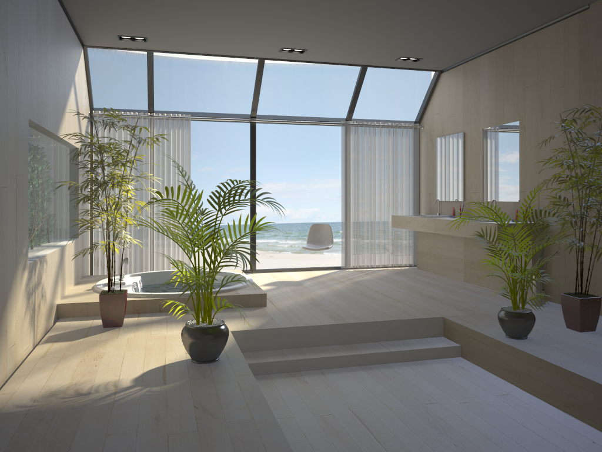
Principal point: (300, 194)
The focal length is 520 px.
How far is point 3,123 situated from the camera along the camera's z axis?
293 centimetres

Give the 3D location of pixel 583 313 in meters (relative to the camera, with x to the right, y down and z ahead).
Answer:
(2.15, 0.90, 3.95)

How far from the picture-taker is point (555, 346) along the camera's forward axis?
11.8 ft

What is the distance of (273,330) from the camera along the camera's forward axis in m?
4.10

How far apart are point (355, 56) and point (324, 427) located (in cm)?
462

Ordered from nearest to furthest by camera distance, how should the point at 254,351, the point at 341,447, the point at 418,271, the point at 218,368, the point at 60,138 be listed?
the point at 341,447 → the point at 218,368 → the point at 254,351 → the point at 60,138 → the point at 418,271

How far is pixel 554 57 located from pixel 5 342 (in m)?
5.14

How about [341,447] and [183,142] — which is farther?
[183,142]

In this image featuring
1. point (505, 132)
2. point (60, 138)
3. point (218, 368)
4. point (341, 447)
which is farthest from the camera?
point (505, 132)

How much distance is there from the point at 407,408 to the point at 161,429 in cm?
157

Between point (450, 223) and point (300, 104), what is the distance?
12.3m

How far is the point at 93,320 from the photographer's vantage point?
436 cm

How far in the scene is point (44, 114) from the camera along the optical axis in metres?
3.95

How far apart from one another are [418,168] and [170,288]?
12.8ft

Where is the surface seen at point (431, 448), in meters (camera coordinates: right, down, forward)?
(0.67, 1.31, 2.69)

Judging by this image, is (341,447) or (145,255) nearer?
(341,447)

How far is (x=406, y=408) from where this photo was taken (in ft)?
10.5

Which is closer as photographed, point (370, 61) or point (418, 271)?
point (370, 61)

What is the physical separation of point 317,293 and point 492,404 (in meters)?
2.56

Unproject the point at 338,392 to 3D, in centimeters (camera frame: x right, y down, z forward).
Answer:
(25, 131, 345)

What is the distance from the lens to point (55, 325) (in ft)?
13.7

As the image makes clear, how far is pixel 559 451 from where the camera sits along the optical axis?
2660mm

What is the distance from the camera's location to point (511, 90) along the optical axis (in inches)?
224
